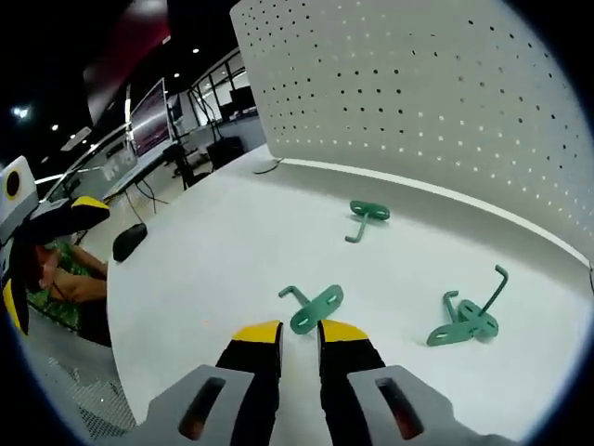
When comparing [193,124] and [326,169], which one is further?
[193,124]

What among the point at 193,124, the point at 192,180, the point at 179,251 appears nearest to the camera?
the point at 179,251

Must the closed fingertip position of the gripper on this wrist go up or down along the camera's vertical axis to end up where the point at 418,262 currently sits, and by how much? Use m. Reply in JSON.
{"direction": "up", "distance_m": 0.027}

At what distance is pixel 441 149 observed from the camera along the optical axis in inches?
6.86

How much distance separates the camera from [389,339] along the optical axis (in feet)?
0.354

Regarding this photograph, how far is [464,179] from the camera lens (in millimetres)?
172

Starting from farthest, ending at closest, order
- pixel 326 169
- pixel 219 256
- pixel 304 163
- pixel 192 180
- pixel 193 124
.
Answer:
1. pixel 193 124
2. pixel 192 180
3. pixel 304 163
4. pixel 326 169
5. pixel 219 256

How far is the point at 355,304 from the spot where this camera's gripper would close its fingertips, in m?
0.031

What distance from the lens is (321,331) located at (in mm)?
92

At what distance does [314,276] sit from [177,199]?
40.1cm

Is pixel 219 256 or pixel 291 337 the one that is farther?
pixel 219 256

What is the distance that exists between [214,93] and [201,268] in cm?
588.7

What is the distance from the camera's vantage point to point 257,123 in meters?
1.935

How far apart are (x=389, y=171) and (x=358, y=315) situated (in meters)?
0.203

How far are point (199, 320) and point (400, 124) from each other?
30.5cm

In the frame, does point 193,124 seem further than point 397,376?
Yes

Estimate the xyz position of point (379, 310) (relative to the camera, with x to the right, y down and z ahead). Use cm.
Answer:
(5.7, 5.9, 12.6)

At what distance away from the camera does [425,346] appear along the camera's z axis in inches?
3.74

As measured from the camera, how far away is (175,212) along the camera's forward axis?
0.340 metres

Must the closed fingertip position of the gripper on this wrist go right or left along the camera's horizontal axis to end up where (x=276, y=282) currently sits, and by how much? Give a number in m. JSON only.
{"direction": "left", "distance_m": 0.033}

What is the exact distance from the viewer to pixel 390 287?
13.8 cm

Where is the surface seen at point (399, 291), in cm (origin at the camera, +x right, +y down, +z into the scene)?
(7.7, 4.8, 13.3)

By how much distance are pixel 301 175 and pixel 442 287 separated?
0.267m

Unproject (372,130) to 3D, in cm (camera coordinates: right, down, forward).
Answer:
(9.6, -13.2, 22.3)

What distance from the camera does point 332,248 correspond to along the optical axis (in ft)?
0.603

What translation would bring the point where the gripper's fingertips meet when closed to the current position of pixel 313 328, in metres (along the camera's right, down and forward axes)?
(-0.002, 0.014, -0.002)

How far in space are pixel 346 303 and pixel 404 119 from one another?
21.3cm
